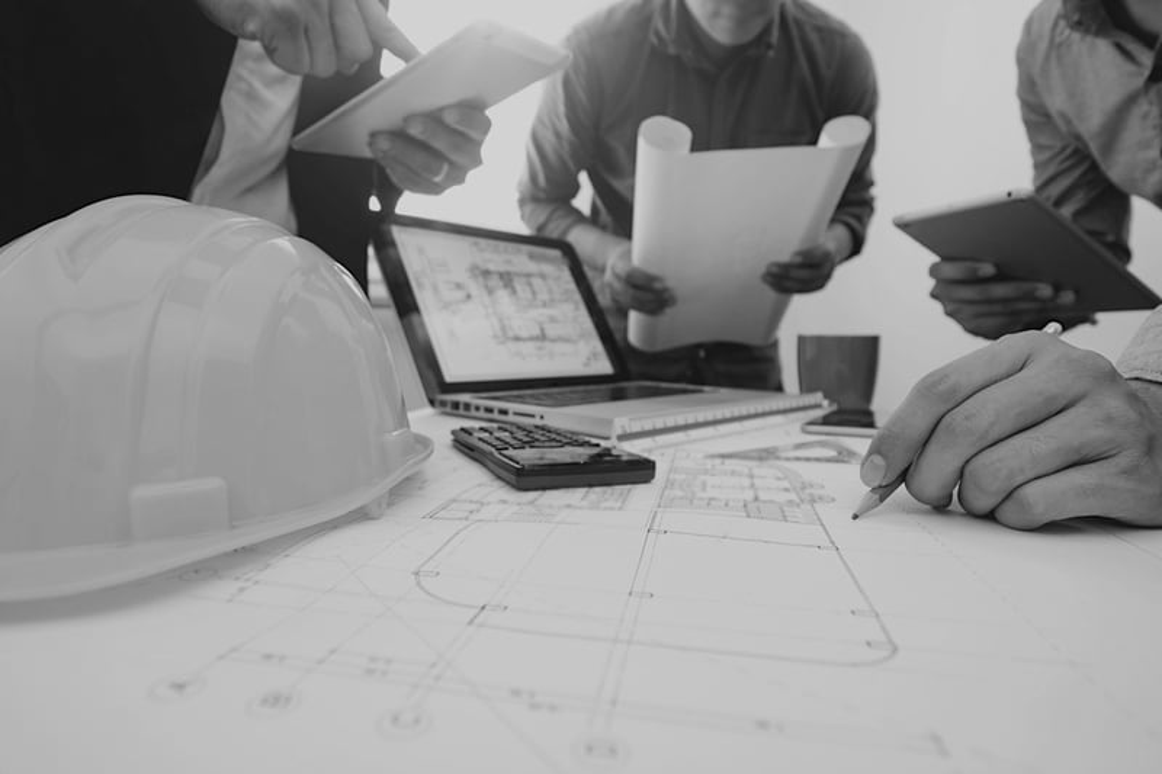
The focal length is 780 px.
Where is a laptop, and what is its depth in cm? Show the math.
Location: (532, 337)
Edge pixels: (379, 254), (811, 407)
Span in pixels = √((811 - 379)² + (407 - 254)²) = 458 px
Physical span ≈ 45.5 cm
Distance = focal length · physical span / span in pixels = 780 · 45.5 / 458 = 77.5 cm
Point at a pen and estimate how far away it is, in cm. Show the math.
Location: (896, 481)
Edge pixels: (853, 519), (1059, 323)
Span in pixels = √((1059 - 853)² + (519 - 323)²) = 284 px
Physical span ≈ 15.5 cm
Distance = focal length · physical span / span in pixels = 780 · 15.5 / 284 = 42.6 cm
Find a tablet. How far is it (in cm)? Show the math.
Location: (436, 86)
Edge pixels: (291, 144), (561, 48)
Span in pixels = √((561 - 291)² + (144 - 48)²) = 287 px
Physical span ≈ 22.2 cm
Distance = focal length · physical span / span in pixels = 780 · 22.2 / 287 = 60.3 cm
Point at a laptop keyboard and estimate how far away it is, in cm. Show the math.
Location: (591, 394)
Edge pixels: (488, 397), (700, 389)
Span in pixels = √((700 - 488)² + (397 - 389)²) = 212 px
Physical span ≈ 20.0 cm
Distance = focal length · physical span / span in pixels = 780 · 20.0 / 212 = 73.6 cm
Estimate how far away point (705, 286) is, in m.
0.810
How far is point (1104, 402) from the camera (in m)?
0.397
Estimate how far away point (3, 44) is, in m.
0.552
